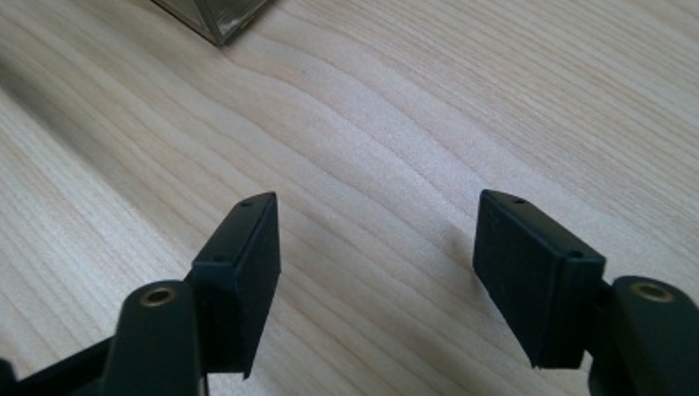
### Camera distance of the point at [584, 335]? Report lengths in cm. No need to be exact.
~7 cm

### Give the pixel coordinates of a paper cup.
I can't spot any paper cup.

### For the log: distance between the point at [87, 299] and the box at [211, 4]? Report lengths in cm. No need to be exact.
~9 cm

